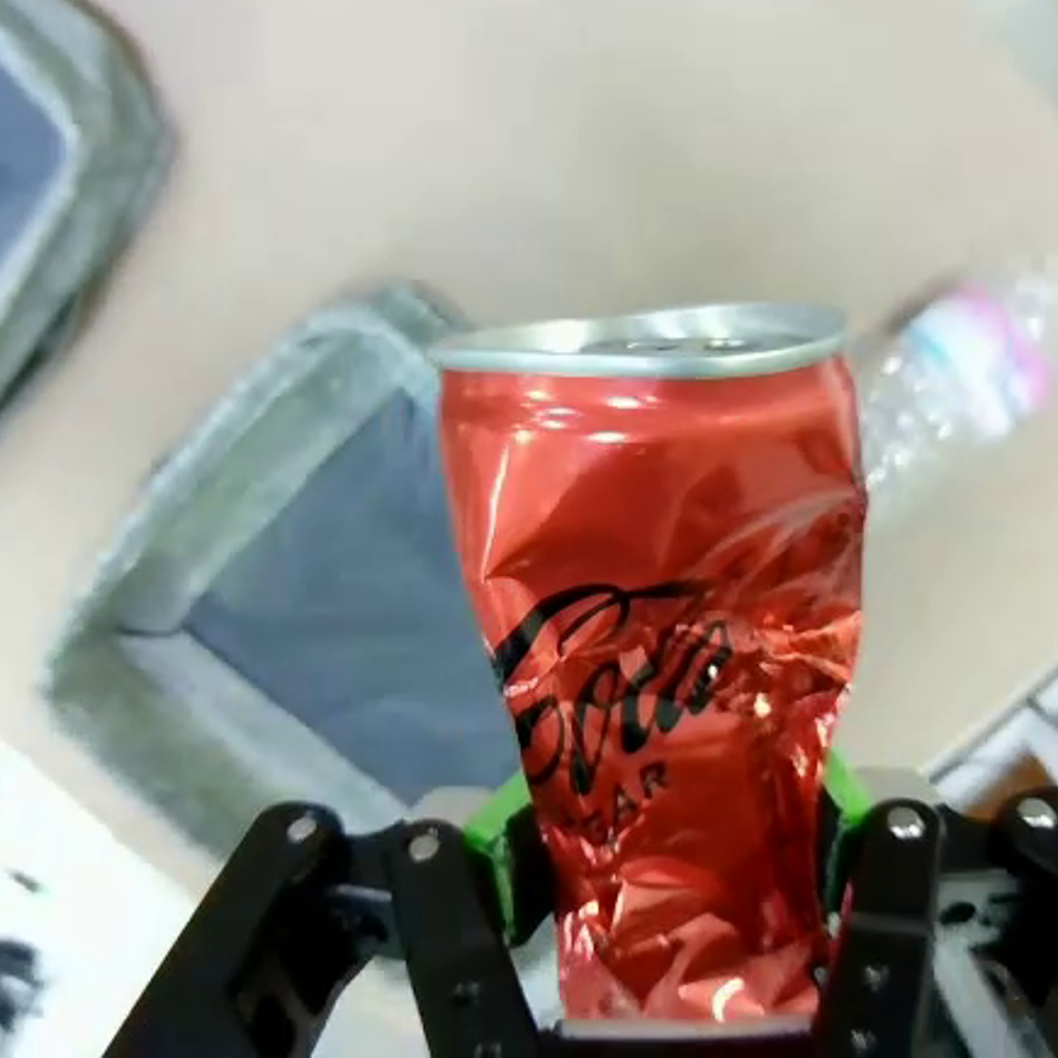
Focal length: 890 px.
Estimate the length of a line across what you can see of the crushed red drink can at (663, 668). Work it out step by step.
True size ≈ 4.6 cm
Opposite edges: (502, 684), (855, 650)
Size in the image = √((855 − 502)² + (684 − 650)²) = 355 px
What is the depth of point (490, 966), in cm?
8.5
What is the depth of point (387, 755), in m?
0.406
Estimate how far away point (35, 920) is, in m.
0.591
